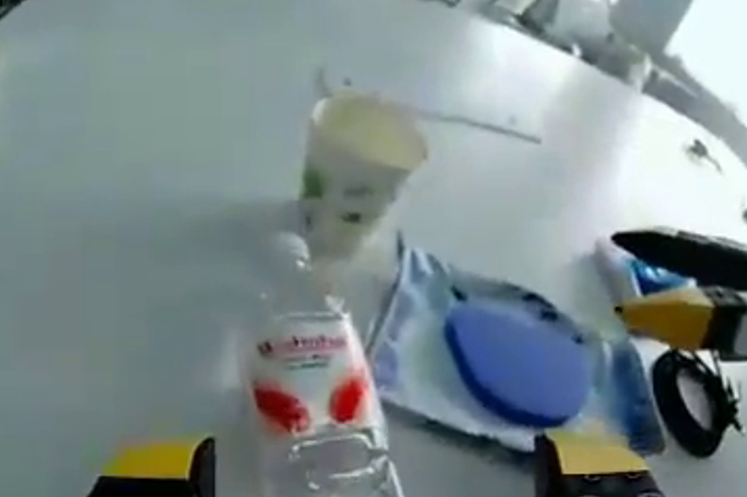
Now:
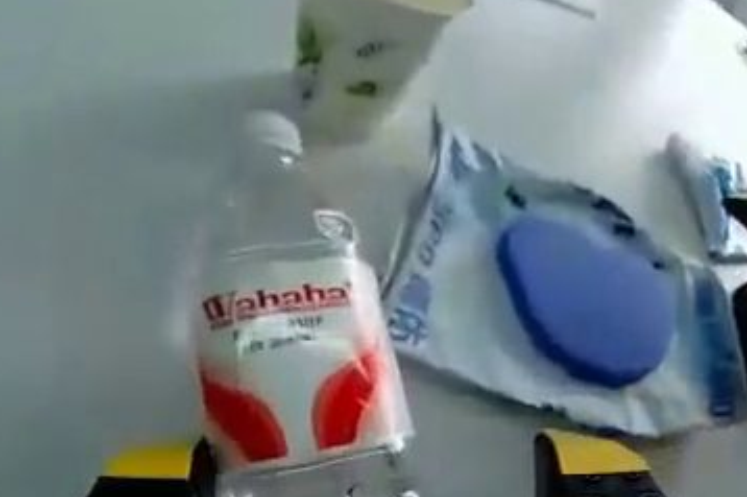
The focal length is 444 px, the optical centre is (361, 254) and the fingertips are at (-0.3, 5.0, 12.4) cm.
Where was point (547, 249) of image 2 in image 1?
[484, 329]
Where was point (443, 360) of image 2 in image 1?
[406, 403]
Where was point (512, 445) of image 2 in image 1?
[460, 466]
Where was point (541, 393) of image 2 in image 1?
[481, 428]
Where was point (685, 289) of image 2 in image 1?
[603, 356]
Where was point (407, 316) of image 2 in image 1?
[380, 372]
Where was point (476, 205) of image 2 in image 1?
[429, 299]
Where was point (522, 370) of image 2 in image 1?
[466, 413]
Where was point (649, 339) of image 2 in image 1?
[570, 392]
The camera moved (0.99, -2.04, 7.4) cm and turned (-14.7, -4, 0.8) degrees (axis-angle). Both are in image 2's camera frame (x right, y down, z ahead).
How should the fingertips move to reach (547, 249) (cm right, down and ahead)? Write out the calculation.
Match in image 1: (484, 329)
Lens distortion: too large to triangulate
Depth by eye ≈ 19.0 cm
Right of the camera ≈ 8.5 cm
Down from the camera ≈ -0.2 cm
From the fingertips = (right, down, depth) − fingertips = (8.5, -0.2, 19.0) − (-0.3, 5.0, 12.4) = (8.8, -5.2, 6.6) cm
If I closed now, would that point be between the fingertips? no
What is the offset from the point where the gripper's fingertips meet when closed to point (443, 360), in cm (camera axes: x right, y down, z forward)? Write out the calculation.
Match in image 1: (406, 403)
Lens distortion: small
With the camera's turn undone = (406, 403) rotated by (14.7, 4, -0.8) degrees = (436, 284)
Disparity in y = 284 − 360 = -76 px
Pixels from centre = 284 − 254 = 30 px
Depth = (focal length × move down − pixels from centre × move ahead) / disparity = (444 × (-2.04) − 30 × 7.4) / (-76) = (-905.76 − 222) / (-76) = -1127.76 / (-76) = 14.8 cm
Right of the camera = (x − centre x) × depth / focal length = (443 − 361) × 14.8 / 444 = 2.7 cm
Down from the camera = (y − centre y) × depth / focal length = (360 − 254) × 14.8 / 444 = 3.5 cm
From the fingertips = (right, down, depth) − fingertips = (2.7, 3.5, 14.8) − (-0.3, 5.0, 12.4) = (3.0, -1.5, 2.4) cm
If I closed now, would that point be between the fingertips? no
